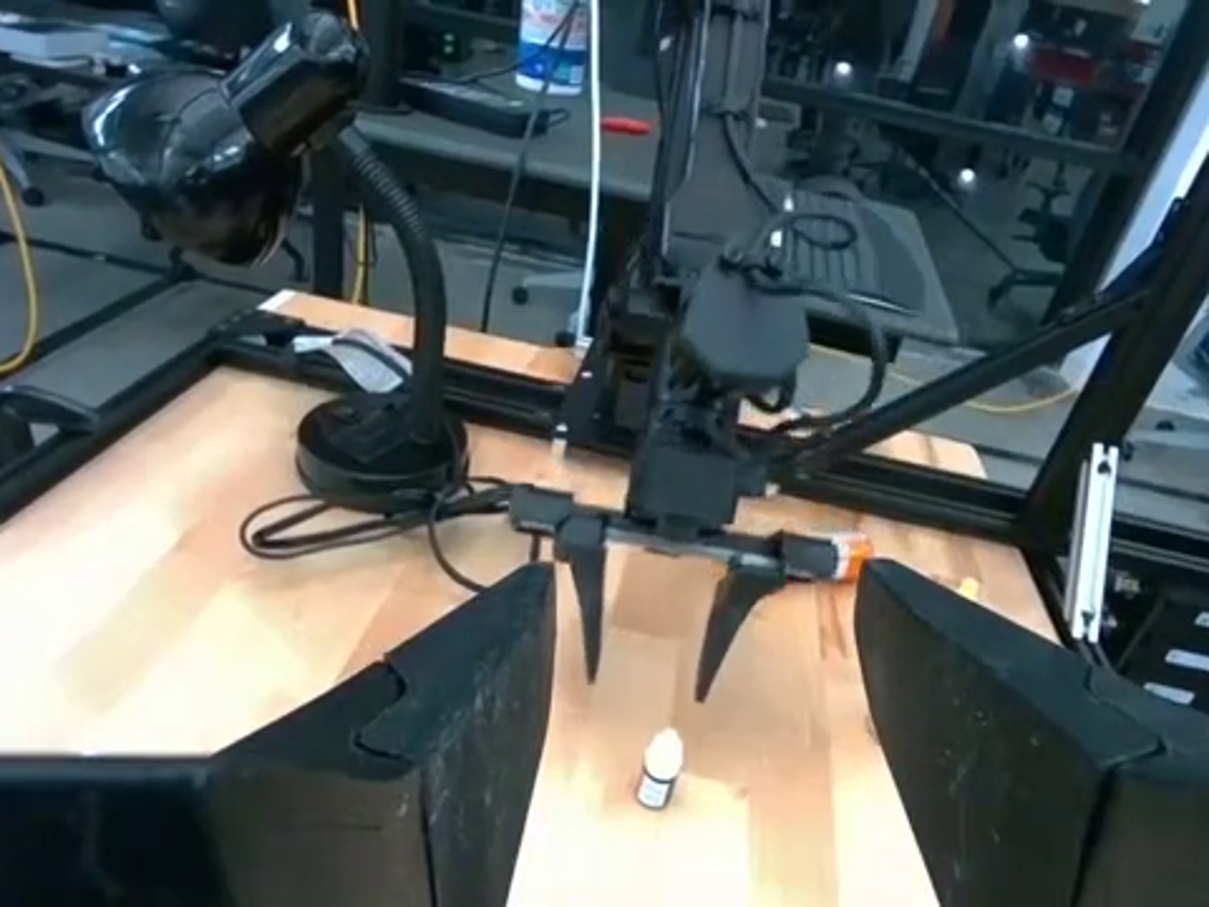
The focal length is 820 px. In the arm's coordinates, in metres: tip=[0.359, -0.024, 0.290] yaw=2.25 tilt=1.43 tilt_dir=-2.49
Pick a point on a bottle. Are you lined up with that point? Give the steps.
Bottle: at (666, 752)
Spot straight below the gripper: below the picture
Gap right in the picture ≈ 0.056 m
Gap up in the picture ≈ 0.204 m
Picture right, in the arm's axes = (cos(yaw), sin(yaw)) = (cos(2.25), sin(2.25)) = (-0.628, 0.778)
Picture up, in the arm's axes = (-sin(yaw), cos(yaw)) = (-0.778, -0.628)
Move = gap right × picture right + gap up × picture up = 0.056 × (-0.628, 0.778) + 0.204 × (-0.778, -0.628) = (-0.194, -0.085) m
New position = tip + move = (0.359, -0.024) + (-0.194, -0.085) = (0.165, -0.109) m
Length of the move = √((-0.194)² + (-0.085)²) = 0.212 m
Lined up (within 0.02 m)? 0.212 ≥ 0.02, so no
